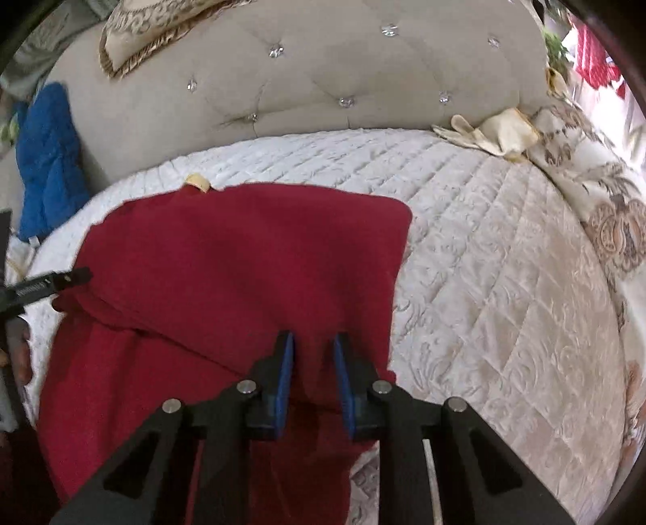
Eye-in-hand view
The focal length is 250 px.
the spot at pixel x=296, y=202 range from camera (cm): 18.9
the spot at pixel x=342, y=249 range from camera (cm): 15.3
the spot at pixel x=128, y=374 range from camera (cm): 13.5
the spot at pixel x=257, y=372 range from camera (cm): 8.9
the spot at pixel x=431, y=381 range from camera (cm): 11.6
